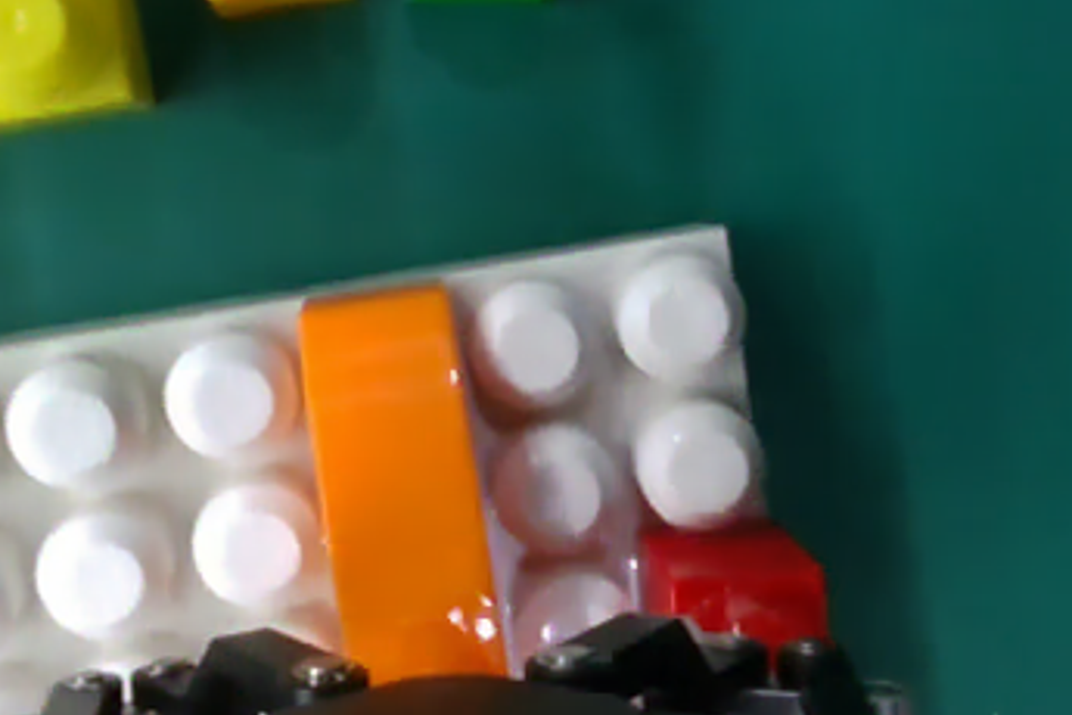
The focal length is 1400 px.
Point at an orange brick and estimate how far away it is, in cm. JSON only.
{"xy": [377, 340], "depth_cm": 28.3}
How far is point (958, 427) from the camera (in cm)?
34.3
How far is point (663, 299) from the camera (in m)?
0.297
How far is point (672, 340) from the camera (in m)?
0.296
